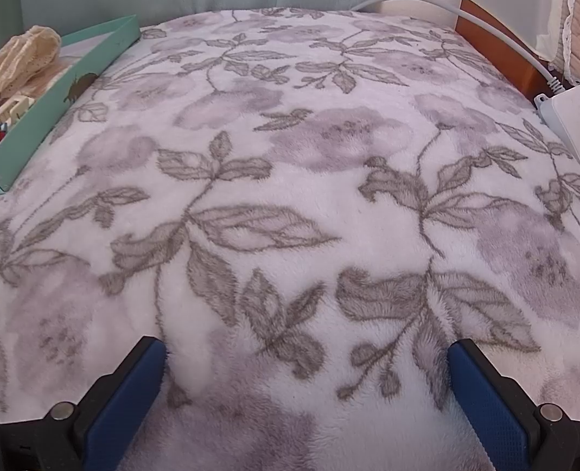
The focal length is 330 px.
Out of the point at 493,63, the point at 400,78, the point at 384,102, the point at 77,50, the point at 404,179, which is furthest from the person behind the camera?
the point at 77,50

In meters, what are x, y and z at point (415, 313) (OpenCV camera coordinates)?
(0.045, 0.028, 0.113)

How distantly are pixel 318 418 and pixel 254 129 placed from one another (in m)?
0.153

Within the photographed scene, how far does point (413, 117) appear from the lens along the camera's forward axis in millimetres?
193

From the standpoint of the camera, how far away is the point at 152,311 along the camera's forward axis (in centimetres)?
11.7

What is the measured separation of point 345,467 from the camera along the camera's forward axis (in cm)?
8.2

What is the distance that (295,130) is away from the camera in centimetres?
18.3

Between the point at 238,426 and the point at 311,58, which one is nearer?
the point at 238,426

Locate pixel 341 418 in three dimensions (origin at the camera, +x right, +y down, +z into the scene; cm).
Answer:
(1.5, 5.7, 9.2)

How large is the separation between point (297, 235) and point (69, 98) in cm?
25.2

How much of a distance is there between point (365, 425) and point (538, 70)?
0.319 metres

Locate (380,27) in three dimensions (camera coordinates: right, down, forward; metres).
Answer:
(0.100, -0.236, 0.316)

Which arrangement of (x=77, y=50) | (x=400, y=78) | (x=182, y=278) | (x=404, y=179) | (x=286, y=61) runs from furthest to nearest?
1. (x=77, y=50)
2. (x=286, y=61)
3. (x=400, y=78)
4. (x=404, y=179)
5. (x=182, y=278)

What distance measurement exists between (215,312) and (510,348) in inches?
4.39

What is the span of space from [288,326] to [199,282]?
0.126 feet

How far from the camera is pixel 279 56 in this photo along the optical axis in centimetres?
25.7

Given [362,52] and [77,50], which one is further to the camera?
[77,50]

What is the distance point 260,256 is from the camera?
0.131 m

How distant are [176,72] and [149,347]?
23.8 centimetres

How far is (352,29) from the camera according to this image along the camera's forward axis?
1.014 ft

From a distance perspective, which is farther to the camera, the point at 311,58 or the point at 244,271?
the point at 311,58

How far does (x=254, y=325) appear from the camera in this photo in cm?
11.3

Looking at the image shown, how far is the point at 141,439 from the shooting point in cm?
8.7
